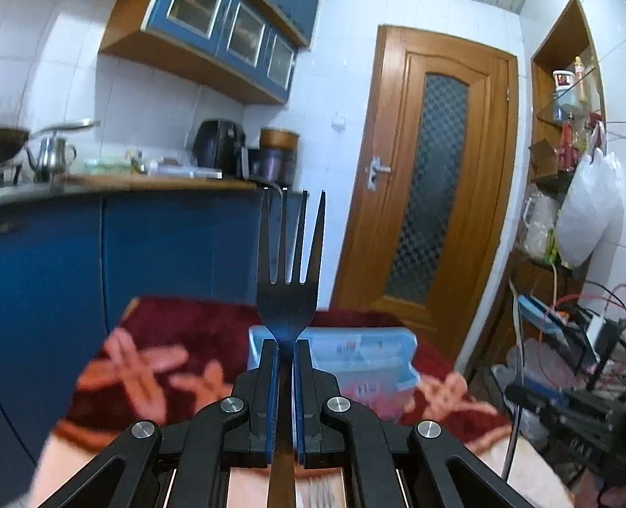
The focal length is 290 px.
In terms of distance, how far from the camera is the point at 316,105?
1564mm

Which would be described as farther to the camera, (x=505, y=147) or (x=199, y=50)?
(x=505, y=147)

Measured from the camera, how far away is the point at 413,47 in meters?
1.253

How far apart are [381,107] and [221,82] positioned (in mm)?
833

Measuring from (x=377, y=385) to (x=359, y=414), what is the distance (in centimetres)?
21.0

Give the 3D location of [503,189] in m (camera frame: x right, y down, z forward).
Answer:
(1.041, -0.365, 1.300)

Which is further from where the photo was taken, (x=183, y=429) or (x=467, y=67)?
(x=467, y=67)

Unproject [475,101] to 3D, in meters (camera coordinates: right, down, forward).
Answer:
(0.901, -0.845, 1.245)

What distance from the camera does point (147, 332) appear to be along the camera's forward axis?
1.235ft

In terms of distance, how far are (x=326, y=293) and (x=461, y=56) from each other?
1.671 metres

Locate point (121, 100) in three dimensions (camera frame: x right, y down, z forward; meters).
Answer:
(-0.770, -0.662, 0.884)

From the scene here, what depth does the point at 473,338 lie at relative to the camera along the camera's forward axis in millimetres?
1447

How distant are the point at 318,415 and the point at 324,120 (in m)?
1.709

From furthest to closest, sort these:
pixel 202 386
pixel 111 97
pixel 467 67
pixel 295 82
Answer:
pixel 295 82, pixel 467 67, pixel 111 97, pixel 202 386

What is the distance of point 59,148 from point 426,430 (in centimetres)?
111.9

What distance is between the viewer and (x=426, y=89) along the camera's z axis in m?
1.302

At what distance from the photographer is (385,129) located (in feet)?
4.564

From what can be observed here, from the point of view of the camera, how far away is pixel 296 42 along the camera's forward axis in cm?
141.9

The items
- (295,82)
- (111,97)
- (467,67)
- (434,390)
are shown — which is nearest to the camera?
(434,390)

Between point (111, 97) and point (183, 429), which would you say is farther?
point (111, 97)

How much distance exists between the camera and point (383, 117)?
1.381 meters

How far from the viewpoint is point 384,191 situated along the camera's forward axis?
145.7cm

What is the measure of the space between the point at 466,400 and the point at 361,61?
1.725 m
